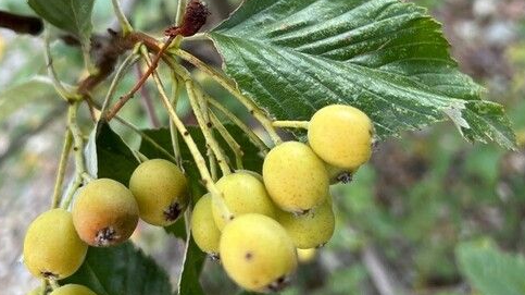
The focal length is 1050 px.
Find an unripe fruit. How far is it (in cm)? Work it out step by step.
Location: (258, 253)
Edges: (230, 222), (285, 284)
Size in the image = sqrt((285 - 230)^2 + (284 - 222)^2) = 83 px
True size ≈ 1.2 cm
Depth = focal length * true size / size in the image = 1050 * 1.2 / 83 = 15.2 cm
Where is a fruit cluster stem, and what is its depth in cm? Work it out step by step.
Location: (192, 150)
Edges: (153, 74), (228, 219)
Size in the image = sqrt((228 - 153)^2 + (219 - 74)^2) = 163 px
True size ≈ 2.6 cm
Depth = focal length * true size / size in the image = 1050 * 2.6 / 163 = 16.7 cm
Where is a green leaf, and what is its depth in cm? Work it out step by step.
Location: (352, 58)
Edges: (228, 19), (507, 119)
Size in the image = sqrt((507 - 228)^2 + (119 - 19)^2) = 296 px
True size ≈ 5.3 cm
Depth = focal length * true size / size in the image = 1050 * 5.3 / 296 = 18.8 cm
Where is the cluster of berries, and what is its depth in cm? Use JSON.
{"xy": [217, 229], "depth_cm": 17.1}
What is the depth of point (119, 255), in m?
0.21
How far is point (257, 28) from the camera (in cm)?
19.3
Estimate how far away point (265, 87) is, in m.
0.18
